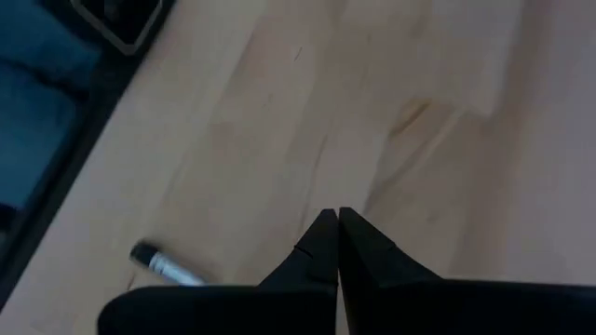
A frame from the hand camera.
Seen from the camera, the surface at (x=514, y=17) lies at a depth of 165mm.
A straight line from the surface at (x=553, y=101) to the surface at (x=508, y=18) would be 53mm long.
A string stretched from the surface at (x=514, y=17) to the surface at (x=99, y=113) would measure 237mm.
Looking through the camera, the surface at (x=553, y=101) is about 151mm away.
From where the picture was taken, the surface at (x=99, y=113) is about 170mm away.
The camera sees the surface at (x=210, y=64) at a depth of 174mm.
